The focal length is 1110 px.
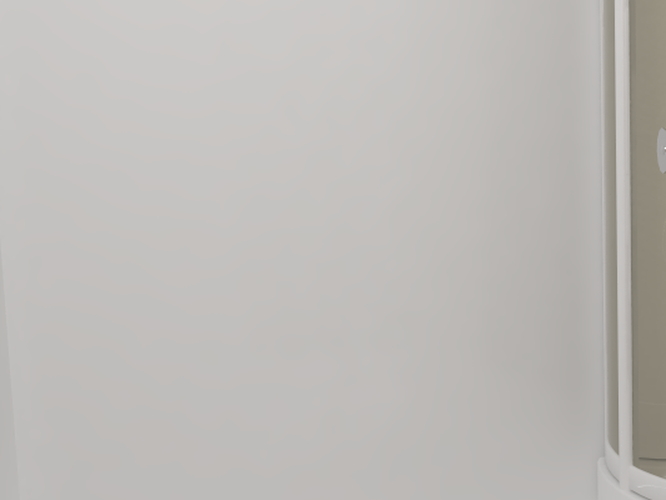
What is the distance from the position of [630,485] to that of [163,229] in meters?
1.46

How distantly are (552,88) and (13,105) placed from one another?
1.50m

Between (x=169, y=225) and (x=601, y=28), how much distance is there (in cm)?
132

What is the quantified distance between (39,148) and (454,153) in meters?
1.15

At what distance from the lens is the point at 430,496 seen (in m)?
3.21

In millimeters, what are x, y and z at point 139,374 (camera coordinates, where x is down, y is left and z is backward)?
(354, 546, -3182)

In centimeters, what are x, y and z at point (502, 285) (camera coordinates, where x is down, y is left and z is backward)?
(10, -49, -317)

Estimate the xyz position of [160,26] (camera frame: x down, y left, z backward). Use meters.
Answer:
(-0.61, 0.47, -3.12)

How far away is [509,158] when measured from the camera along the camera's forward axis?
3.14m

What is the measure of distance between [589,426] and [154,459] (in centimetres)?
127

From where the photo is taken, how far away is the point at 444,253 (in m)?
3.16

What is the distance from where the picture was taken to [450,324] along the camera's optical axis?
10.4ft

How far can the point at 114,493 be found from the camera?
10.5 feet

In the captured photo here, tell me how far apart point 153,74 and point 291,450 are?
3.70 ft

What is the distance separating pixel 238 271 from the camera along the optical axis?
316cm

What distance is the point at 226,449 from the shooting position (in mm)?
3199

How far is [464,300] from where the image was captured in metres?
3.17

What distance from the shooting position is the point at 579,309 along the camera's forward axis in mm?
3176
